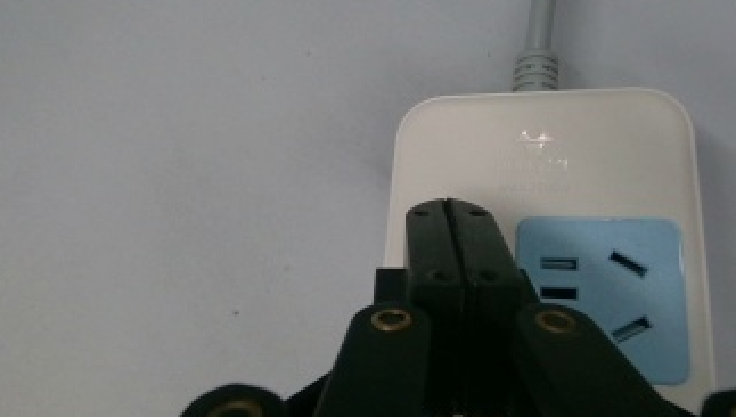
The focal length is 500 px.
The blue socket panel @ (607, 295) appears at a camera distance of 10.2 cm.
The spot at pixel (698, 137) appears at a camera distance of 13.1 cm.
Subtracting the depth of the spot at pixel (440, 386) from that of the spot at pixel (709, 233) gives 4.8 cm.
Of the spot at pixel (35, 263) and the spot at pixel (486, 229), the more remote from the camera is the spot at pixel (35, 263).
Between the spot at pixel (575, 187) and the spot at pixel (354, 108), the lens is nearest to the spot at pixel (575, 187).
